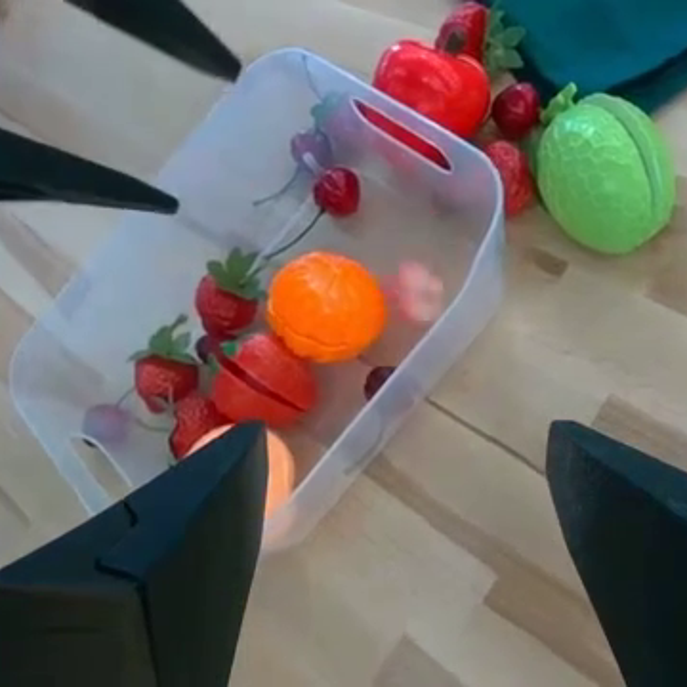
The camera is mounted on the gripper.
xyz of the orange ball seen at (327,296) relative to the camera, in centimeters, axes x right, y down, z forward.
(-1.7, -2.0, 26.3)
